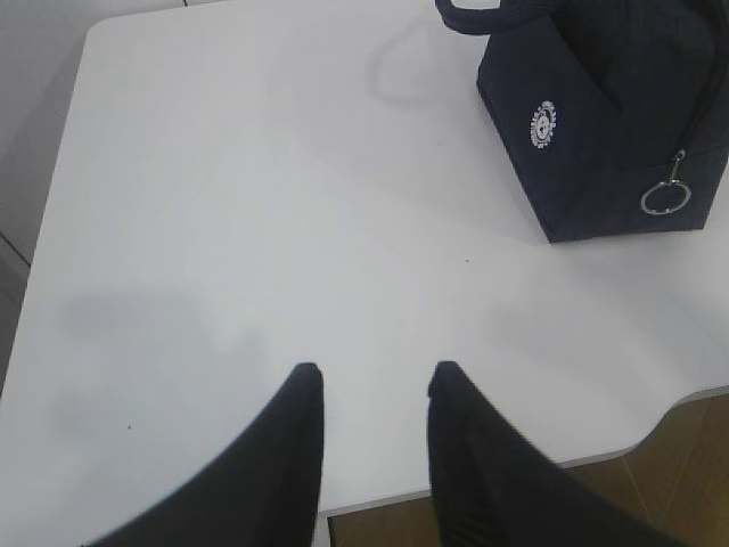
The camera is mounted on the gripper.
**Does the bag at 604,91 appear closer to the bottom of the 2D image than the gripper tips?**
no

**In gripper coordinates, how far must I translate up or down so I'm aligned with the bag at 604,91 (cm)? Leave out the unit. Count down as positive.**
-4.0

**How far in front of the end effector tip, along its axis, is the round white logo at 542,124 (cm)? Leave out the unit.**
34.5

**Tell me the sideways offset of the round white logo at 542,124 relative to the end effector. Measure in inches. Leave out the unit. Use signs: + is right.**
5.3

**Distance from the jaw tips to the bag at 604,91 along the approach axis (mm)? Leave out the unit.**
275

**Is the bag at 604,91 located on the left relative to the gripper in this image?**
no

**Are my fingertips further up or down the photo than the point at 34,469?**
up

